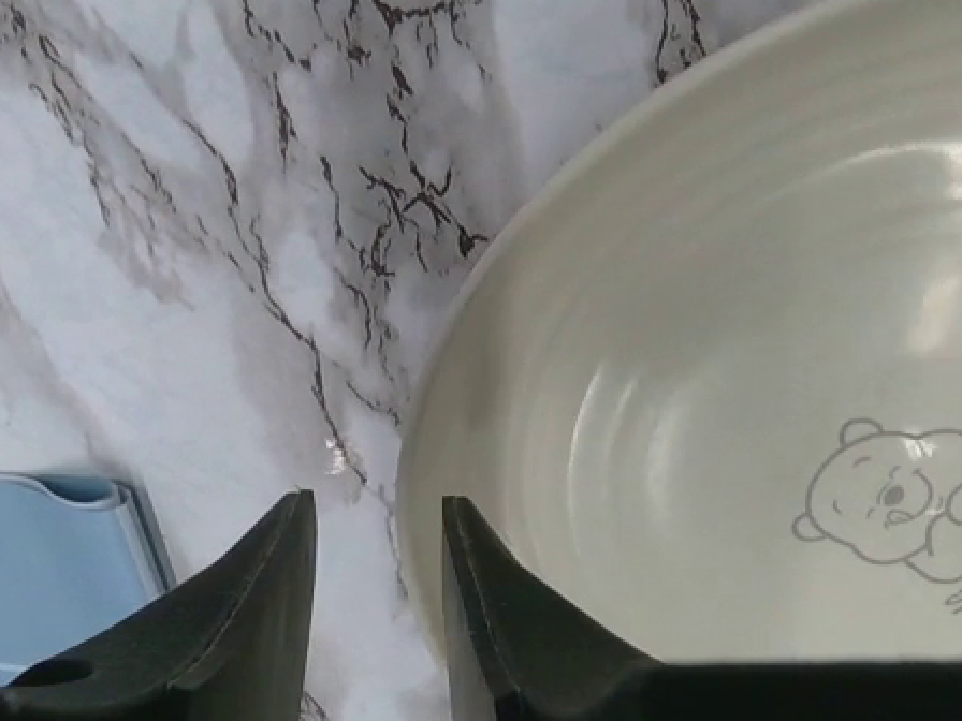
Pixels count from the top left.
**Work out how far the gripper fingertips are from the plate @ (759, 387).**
about 8 centimeters

